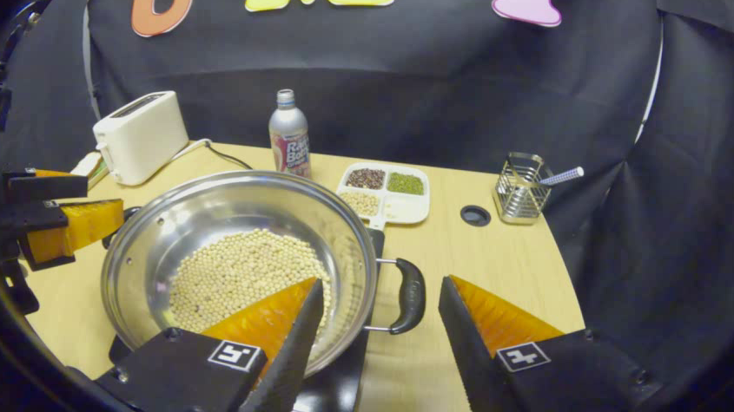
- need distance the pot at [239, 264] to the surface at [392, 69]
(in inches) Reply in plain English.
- roughly 20.2 inches
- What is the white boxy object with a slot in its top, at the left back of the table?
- It is a toaster.
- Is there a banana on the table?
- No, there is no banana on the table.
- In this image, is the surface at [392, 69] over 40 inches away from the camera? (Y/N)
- N
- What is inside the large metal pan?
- A lot of small, round, pale yellow beans are in the pan.
